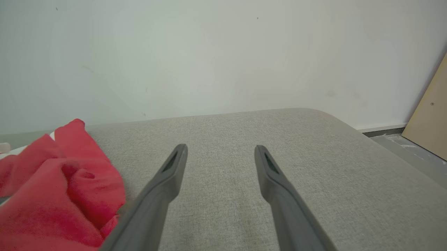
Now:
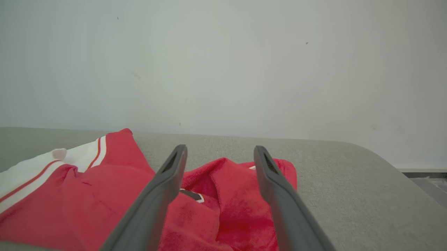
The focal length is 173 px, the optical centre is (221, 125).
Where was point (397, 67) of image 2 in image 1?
[342, 34]
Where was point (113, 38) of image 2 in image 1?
[54, 31]
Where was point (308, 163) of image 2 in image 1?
[263, 126]
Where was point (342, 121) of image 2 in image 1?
[301, 91]
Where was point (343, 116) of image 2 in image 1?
[301, 86]
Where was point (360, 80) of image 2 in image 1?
[311, 50]
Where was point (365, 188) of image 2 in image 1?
[314, 139]
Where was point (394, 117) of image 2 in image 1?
[346, 82]
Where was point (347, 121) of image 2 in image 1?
[305, 91]
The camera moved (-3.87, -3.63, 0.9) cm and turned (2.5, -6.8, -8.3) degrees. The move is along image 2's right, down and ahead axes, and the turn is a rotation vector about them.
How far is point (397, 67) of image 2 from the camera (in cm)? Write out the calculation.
In image 1: (342, 34)
Lens distortion: too large to triangulate
Depth by eye ≈ 52.1 cm
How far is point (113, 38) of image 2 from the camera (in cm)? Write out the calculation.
In image 1: (54, 31)
Lens distortion: too large to triangulate
Depth by eye ≈ 50.6 cm
